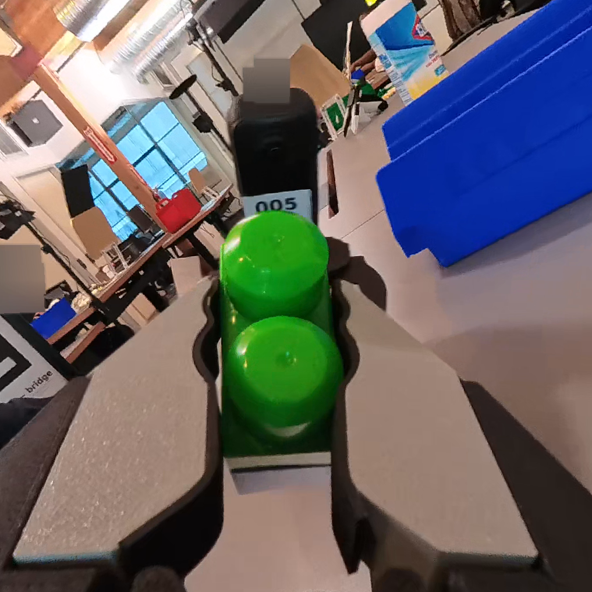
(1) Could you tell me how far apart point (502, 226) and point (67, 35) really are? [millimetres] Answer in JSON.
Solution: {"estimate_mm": 5625}
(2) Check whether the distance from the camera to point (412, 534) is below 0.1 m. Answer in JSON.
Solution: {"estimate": true}
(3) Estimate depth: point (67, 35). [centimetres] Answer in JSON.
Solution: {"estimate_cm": 477.6}
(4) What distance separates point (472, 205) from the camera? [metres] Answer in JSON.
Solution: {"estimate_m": 0.367}
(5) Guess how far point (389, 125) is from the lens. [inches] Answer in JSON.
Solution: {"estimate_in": 21.2}
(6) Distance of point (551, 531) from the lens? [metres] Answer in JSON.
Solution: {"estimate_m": 0.065}
